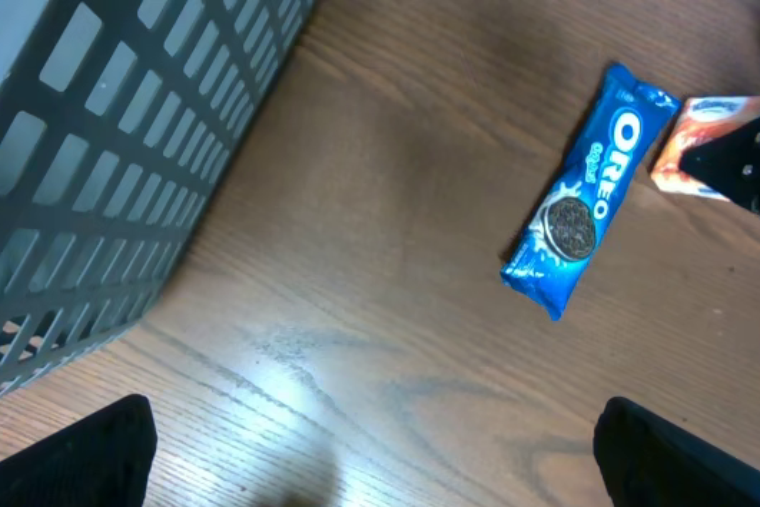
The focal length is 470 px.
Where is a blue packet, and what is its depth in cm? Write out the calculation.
Position in the image: (634, 108)
Opposite edges: (526, 294), (646, 84)
Apparent size = sqrt((646 - 526)^2 + (294 - 84)^2) = 242 px
Real size ≈ 19.2 cm
Distance = focal length * real size / apparent size = 470 * 19.2 / 242 = 37.3 cm
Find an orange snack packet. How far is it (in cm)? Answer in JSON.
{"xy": [714, 115], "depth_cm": 33.1}
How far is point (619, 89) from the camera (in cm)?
36.0
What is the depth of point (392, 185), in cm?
37.0
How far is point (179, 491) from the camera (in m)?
0.353
